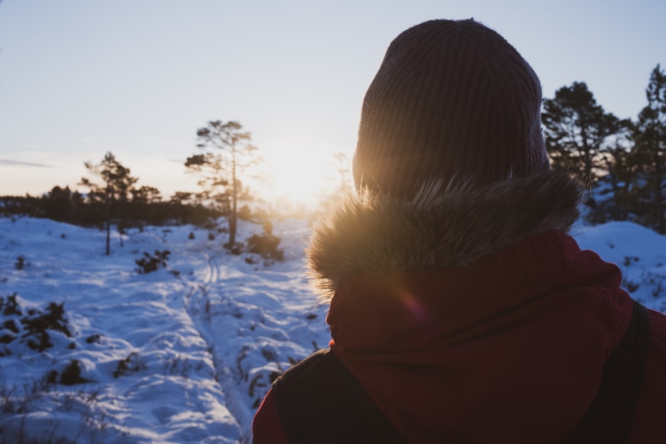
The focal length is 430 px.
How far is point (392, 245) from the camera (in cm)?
41.3
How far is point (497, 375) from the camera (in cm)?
34.1
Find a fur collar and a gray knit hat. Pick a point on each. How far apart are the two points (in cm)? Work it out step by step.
Fur collar: pixel (435, 226), depth ≈ 40.8 cm
Gray knit hat: pixel (449, 111), depth ≈ 48.2 cm
Gap across the image ≈ 13.1 cm
Depth gap = 48.2 − 40.8 = 7.4 cm
Straight-line distance = √(gap across the image² + depth gap²) = √(13.1² + 7.4²) = 15.0 cm
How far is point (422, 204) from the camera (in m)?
0.419
